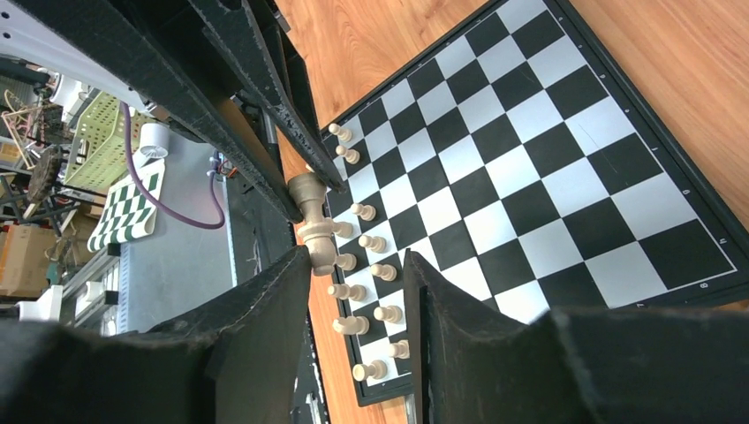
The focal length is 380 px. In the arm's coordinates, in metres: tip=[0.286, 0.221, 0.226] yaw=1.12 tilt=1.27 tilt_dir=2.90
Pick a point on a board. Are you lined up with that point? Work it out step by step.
Board: pixel (526, 176)
Spot straight below the gripper: (502, 296)
Gap right in the image ≈ 0.032 m
Gap up in the image ≈ 0.093 m
Image right, in the arm's axes = (cos(yaw), sin(yaw)) = (cos(1.12), sin(1.12)) = (0.436, 0.900)
Image up, in the arm's axes = (-sin(yaw), cos(yaw)) = (-0.900, 0.436)
Move = gap right × image right + gap up × image up = 0.032 × (0.436, 0.900) + 0.093 × (-0.900, 0.436) = (-0.070, 0.069) m
New position = tip + move = (0.286, 0.221) + (-0.070, 0.069) = (0.216, 0.290) m
Length of the move = √((-0.070)² + 0.069²) = 0.098 m
Lined up (within 0.02 m)? 0.098 ≥ 0.02, so no
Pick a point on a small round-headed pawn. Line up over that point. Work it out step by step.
Small round-headed pawn: pixel (383, 271)
Spot straight below the gripper: (502, 296)
Gap right in the image ≈ -0.102 m
Gap up in the image ≈ 0.027 m
Image right, in the arm's axes = (cos(yaw), sin(yaw)) = (cos(1.12), sin(1.12)) = (0.436, 0.900)
Image up, in the arm's axes = (-sin(yaw), cos(yaw)) = (-0.900, 0.436)
Move = gap right × image right + gap up × image up = -0.102 × (0.436, 0.900) + 0.027 × (-0.900, 0.436) = (-0.069, -0.080) m
New position = tip + move = (0.286, 0.221) + (-0.069, -0.080) = (0.217, 0.141) m
Length of the move = √((-0.069)² + (-0.080)²) = 0.106 m
Lined up already (within 0.02 m)? 0.106 ≥ 0.02, so no
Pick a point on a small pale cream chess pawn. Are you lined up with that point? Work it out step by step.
Small pale cream chess pawn: pixel (336, 130)
Spot straight below the gripper: (502, 296)
Gap right in the image ≈ -0.160 m
Gap up in the image ≈ 0.193 m
Image right, in the arm's axes = (cos(yaw), sin(yaw)) = (cos(1.12), sin(1.12)) = (0.436, 0.900)
Image up, in the arm's axes = (-sin(yaw), cos(yaw)) = (-0.900, 0.436)
Move = gap right × image right + gap up × image up = -0.160 × (0.436, 0.900) + 0.193 × (-0.900, 0.436) = (-0.243, -0.060) m
New position = tip + move = (0.286, 0.221) + (-0.243, -0.060) = (0.043, 0.161) m
Length of the move = √((-0.243)² + (-0.060)²) = 0.250 m
Lined up (within 0.02 m)? 0.250 ≥ 0.02, so no
